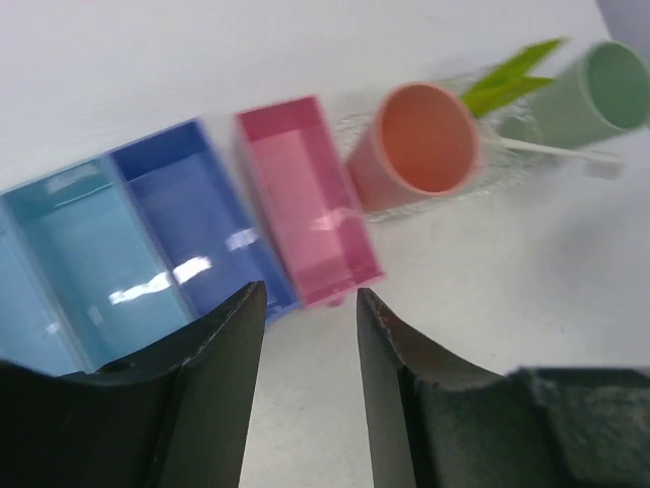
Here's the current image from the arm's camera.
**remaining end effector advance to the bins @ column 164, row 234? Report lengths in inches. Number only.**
5.9

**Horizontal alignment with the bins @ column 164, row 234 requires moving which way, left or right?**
left

